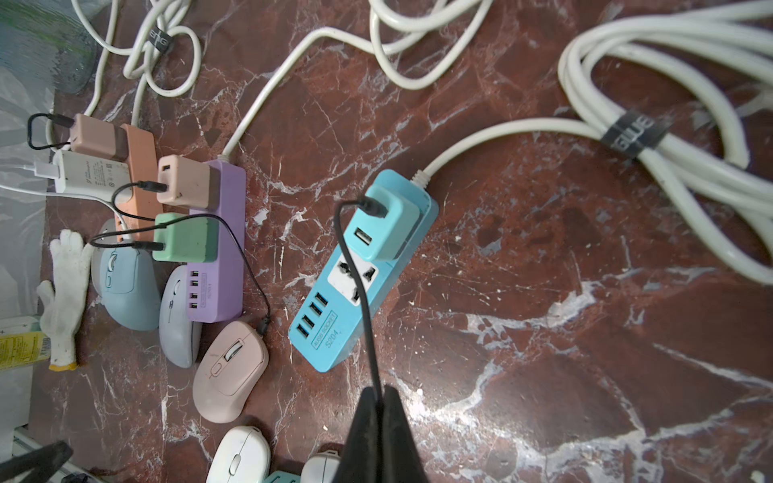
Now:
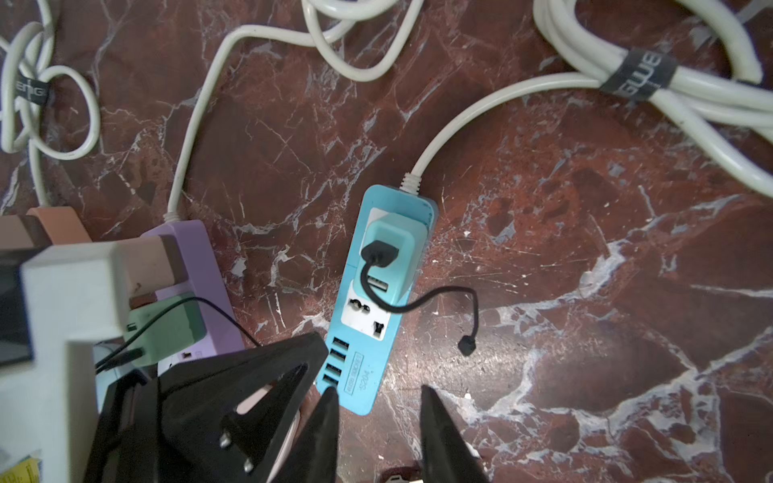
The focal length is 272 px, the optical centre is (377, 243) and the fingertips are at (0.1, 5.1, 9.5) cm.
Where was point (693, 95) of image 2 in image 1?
[679, 163]
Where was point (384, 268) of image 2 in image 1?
[369, 217]
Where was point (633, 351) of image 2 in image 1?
[585, 394]
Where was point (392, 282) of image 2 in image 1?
[375, 238]
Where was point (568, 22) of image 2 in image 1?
[580, 78]
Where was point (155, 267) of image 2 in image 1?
[197, 187]
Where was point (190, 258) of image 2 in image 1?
[225, 193]
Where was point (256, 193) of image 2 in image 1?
[294, 158]
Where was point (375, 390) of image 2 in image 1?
[338, 351]
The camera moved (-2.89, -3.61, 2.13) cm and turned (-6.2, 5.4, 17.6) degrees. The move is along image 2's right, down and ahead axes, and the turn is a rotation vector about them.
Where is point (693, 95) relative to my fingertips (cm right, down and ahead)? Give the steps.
Same point in image 1: (679, 163)
Lens distortion: small
With the camera's turn undone = (679, 163) rotated by (6.2, -5.4, -17.6) degrees = (602, 57)
Parallax in x = 602 − 693 = -91 px
Pixels from centre = 602 − 377 = 225 px
Depth = (focal length × move right − pixels from centre × move ahead) / parallax = (272 × (-2.89) − 225 × 2.13) / (-91) = (-786.08 − 479.25) / (-91) = -1265.33 / (-91) = 13.9 cm
Right of the camera ≈ 16.2 cm
Down from the camera ≈ -7.1 cm
From the fingertips = (right, down, depth) − fingertips = (16.2, -7.1, 13.9) − (0.1, 5.1, 9.5) = (16.1, -12.2, 4.4) cm
Between the fingers? no
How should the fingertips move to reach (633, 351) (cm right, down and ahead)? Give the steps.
Same point in image 1: (585, 394)
Lens distortion: small
With the camera's turn undone = (585, 394) rotated by (6.2, -5.4, -17.6) degrees = (568, 292)
Parallax in x = 568 − 633 = -65 px
Pixels from centre = 568 − 377 = 191 px
Depth = (focal length × move right − pixels from centre × move ahead) / parallax = (272 × (-2.89) − 191 × 2.13) / (-65) = (-786.08 − 406.83) / (-65) = -1192.91 / (-65) = 18.4 cm
Right of the camera ≈ 17.4 cm
Down from the camera ≈ 6.8 cm
From the fingertips = (right, down, depth) − fingertips = (17.4, 6.8, 18.4) − (0.1, 5.1, 9.5) = (17.3, 1.7, 8.9) cm
Between the fingers? no
